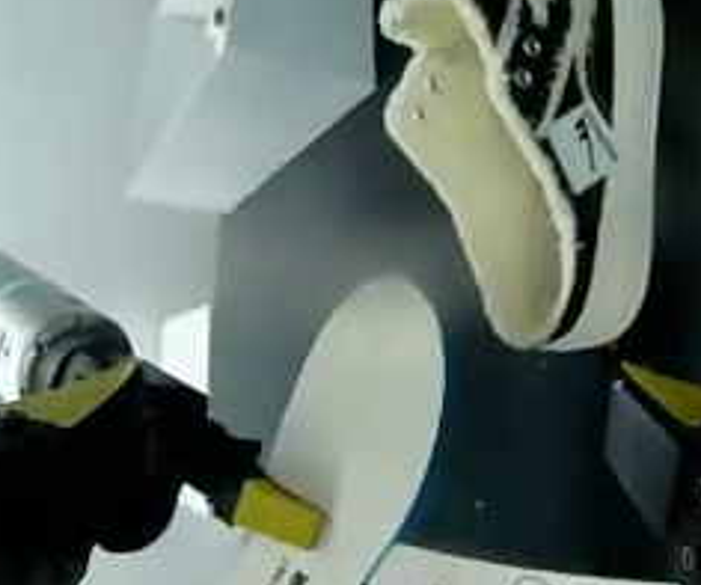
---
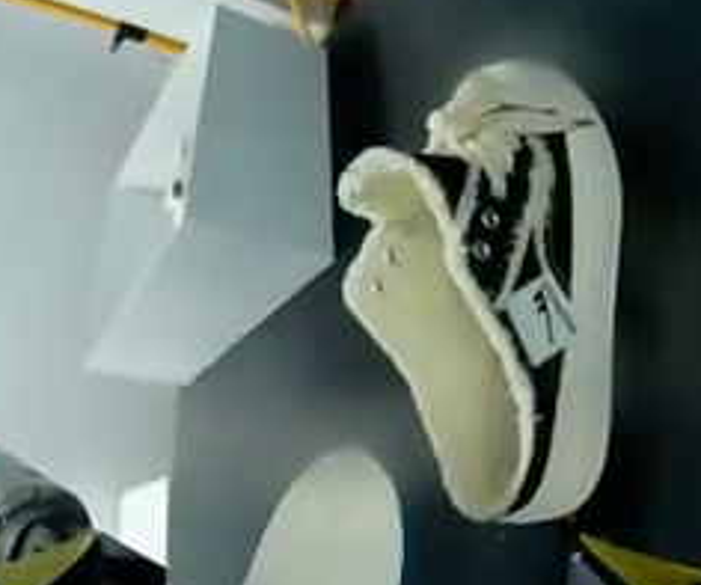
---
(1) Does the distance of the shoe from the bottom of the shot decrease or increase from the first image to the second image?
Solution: Decrease.
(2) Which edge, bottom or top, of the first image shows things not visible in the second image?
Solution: Bottom.
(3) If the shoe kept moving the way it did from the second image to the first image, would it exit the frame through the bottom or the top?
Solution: The top.
